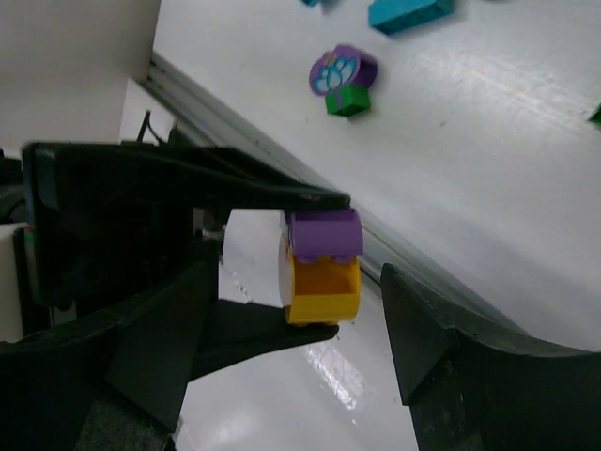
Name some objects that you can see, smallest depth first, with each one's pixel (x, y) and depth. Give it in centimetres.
1. purple flower toy block: [337, 235]; 16.5 cm
2. purple flower toy block: [343, 66]; 34.8 cm
3. green toy block: [348, 101]; 34.9 cm

